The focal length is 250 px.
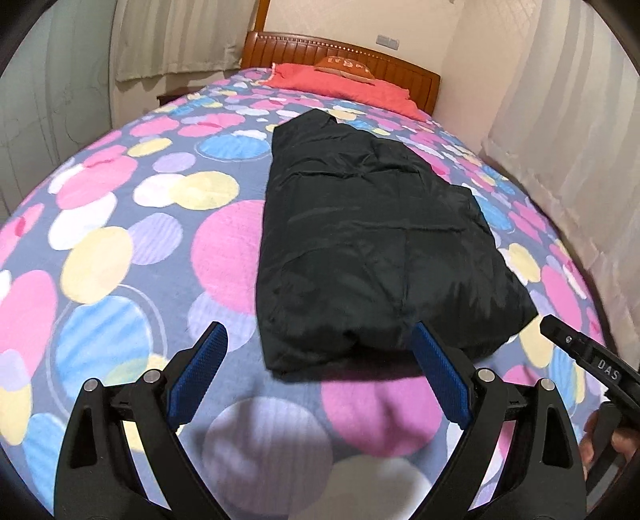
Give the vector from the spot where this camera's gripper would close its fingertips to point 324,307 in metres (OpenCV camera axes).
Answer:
(0.004, -0.006, 0.017)

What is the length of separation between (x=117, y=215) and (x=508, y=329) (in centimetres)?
48.5

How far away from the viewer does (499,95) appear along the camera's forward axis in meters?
0.802

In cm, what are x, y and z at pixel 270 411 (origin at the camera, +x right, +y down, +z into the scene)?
(-3.7, 11.6, 16.0)

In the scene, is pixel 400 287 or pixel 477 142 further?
pixel 477 142

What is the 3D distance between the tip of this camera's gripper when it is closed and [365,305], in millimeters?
33

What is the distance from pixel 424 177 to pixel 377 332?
21.3cm

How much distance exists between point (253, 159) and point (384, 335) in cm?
40.5

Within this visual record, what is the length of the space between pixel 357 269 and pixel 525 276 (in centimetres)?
44.0

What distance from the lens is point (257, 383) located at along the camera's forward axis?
174 millimetres

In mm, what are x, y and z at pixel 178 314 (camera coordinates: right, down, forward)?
(-130, 50, 198)

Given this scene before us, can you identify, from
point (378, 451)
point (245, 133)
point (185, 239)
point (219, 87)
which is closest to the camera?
point (378, 451)

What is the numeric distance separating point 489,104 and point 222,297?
59.61 inches

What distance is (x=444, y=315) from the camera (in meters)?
0.149

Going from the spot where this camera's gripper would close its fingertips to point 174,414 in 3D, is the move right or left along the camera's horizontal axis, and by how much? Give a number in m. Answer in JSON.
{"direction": "left", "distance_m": 0.043}

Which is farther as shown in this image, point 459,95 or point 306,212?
point 459,95

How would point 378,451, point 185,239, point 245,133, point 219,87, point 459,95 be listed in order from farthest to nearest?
point 459,95
point 219,87
point 245,133
point 185,239
point 378,451

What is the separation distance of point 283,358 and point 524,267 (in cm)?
51.3

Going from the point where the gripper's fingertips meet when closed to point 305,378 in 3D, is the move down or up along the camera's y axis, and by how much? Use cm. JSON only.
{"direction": "down", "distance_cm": 6.3}

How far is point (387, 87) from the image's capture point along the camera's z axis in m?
1.226

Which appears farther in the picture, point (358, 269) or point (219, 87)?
point (219, 87)

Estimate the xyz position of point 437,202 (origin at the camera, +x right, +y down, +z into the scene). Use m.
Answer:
(0.125, -0.060, 0.234)

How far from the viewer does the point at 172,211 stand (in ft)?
0.944

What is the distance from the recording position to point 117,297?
0.187 metres

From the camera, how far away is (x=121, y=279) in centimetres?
20.2

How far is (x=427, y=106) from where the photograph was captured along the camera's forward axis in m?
1.544

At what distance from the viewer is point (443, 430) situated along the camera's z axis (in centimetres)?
16.5
